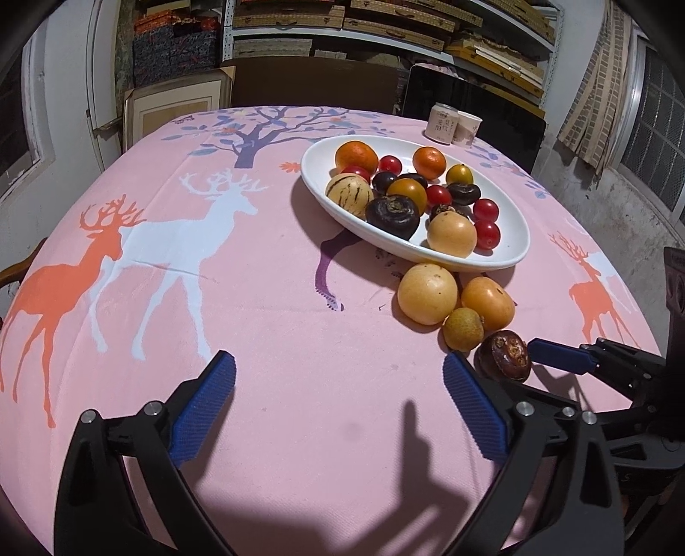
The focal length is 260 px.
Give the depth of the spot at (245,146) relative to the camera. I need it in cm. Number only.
33.5

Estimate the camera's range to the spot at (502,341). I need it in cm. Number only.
14.8

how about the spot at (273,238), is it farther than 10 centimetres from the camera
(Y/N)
Y.

